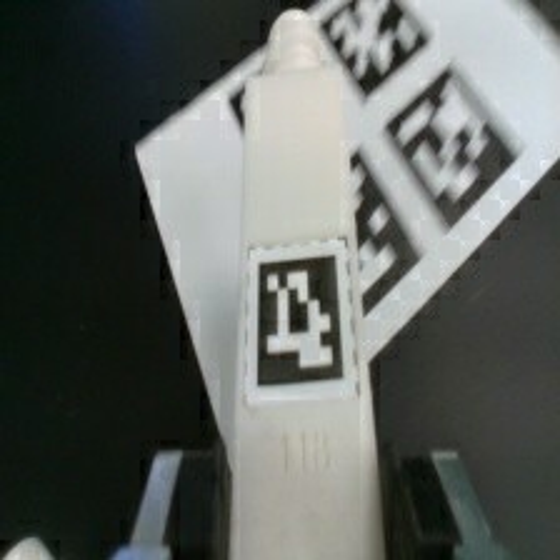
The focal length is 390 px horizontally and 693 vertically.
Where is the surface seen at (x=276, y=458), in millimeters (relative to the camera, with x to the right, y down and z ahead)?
(-2, 22, 83)

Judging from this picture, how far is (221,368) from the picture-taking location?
16.8 centimetres

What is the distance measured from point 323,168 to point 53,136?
193mm

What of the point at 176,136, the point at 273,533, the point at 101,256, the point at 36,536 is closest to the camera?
the point at 273,533

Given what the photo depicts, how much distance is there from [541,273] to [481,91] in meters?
0.066

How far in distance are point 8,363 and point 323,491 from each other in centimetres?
16.6

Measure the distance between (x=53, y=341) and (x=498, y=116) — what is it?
0.223m

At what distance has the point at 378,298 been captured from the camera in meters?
0.172

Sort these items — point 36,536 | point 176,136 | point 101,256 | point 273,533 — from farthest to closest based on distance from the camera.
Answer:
1. point 176,136
2. point 101,256
3. point 36,536
4. point 273,533

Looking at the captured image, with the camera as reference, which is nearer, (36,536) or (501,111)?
(36,536)

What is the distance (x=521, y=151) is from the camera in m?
0.191

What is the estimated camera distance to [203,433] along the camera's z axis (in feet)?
0.523

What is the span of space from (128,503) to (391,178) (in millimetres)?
141

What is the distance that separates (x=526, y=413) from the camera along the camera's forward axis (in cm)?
15.0

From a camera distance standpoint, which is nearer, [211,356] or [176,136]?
[211,356]

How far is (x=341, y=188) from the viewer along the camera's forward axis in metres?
0.100

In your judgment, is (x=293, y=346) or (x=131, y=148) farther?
(x=131, y=148)

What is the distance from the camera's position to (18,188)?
0.711ft

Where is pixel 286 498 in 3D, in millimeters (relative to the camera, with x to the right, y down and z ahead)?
(0, 26, 81)

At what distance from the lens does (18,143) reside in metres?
0.229

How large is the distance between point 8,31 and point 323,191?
0.898 feet

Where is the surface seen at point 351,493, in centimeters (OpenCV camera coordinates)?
(1.4, 2.5, 8.0)

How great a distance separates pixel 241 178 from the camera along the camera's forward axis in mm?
203
